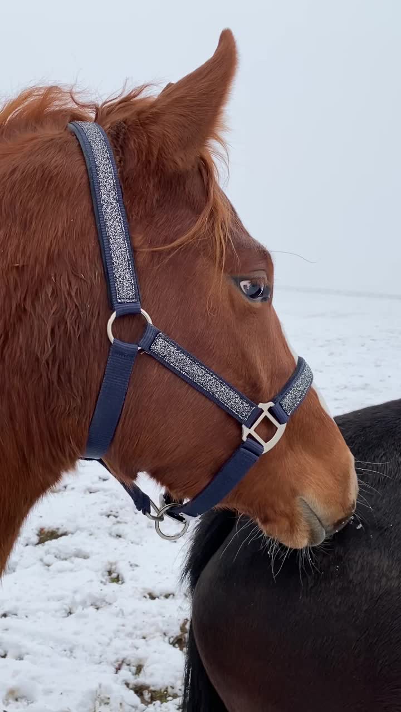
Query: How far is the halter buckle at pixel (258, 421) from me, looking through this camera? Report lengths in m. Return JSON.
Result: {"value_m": 0.74}
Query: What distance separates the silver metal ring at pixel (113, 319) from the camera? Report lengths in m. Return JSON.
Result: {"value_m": 0.66}
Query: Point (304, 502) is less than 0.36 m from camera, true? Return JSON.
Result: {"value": false}
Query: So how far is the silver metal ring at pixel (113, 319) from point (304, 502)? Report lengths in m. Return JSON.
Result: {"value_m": 0.32}
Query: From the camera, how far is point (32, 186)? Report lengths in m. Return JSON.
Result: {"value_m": 0.66}
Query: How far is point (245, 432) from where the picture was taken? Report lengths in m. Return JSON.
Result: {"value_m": 0.74}
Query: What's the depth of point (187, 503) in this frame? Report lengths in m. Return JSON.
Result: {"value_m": 0.78}
